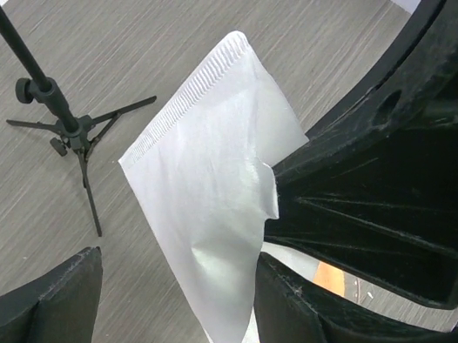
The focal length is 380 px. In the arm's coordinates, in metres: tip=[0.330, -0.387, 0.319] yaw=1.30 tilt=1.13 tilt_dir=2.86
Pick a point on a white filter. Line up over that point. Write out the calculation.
White filter: pixel (223, 131)
Going straight down, the gripper lands at: (174, 258)
Offset right in the picture ~ 0.016 m
Offset up in the picture ~ 0.036 m
Picture right, in the arm's axes = (cos(yaw), sin(yaw)) = (cos(1.30), sin(1.30)) = (0.267, 0.964)
Picture up, in the arm's axes = (-sin(yaw), cos(yaw)) = (-0.964, 0.267)
Move = offset right * picture right + offset up * picture up = 0.016 * (0.267, 0.964) + 0.036 * (-0.964, 0.267) = (-0.030, 0.025) m
Target = tip + move = (0.330, -0.387) + (-0.030, 0.025) = (0.300, -0.362) m
Length of the move = sqrt((-0.030)**2 + 0.025**2) = 0.039 m
Lined up before the move (within 0.02 m)? 0.039 >= 0.02, so no
